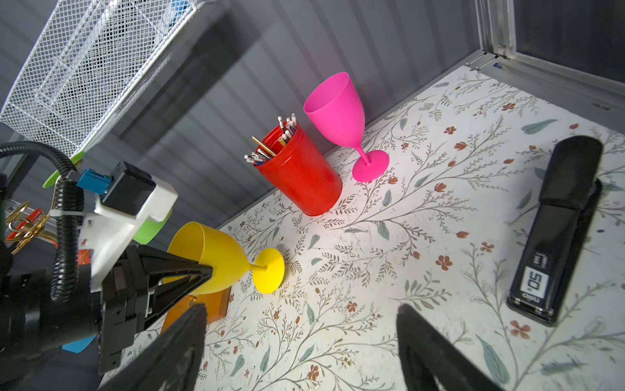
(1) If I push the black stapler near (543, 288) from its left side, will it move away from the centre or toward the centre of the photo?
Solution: Away from the centre
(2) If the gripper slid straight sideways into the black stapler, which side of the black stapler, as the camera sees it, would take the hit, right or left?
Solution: Left
